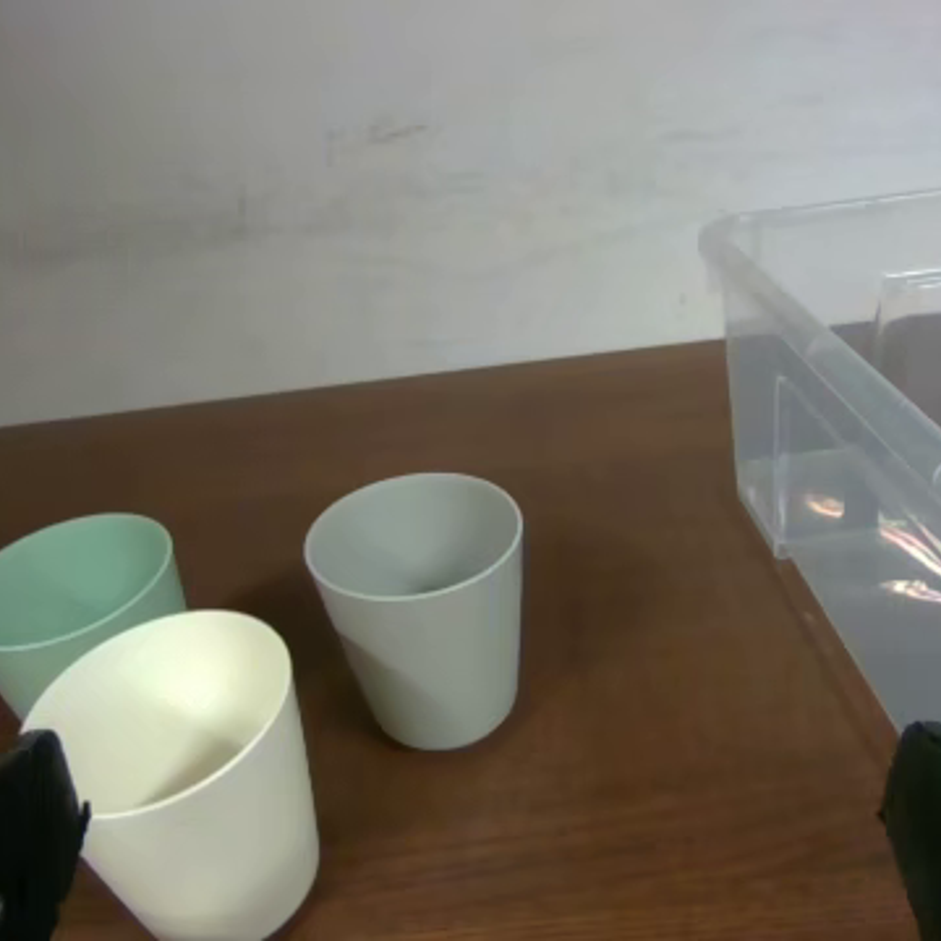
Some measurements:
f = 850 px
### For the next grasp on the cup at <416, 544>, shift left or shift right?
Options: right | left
left

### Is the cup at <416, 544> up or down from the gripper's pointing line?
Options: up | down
down

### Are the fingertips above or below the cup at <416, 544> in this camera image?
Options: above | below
below

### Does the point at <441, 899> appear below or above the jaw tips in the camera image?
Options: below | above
below

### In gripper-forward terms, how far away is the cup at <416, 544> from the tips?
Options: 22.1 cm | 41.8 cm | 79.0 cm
22.1 cm

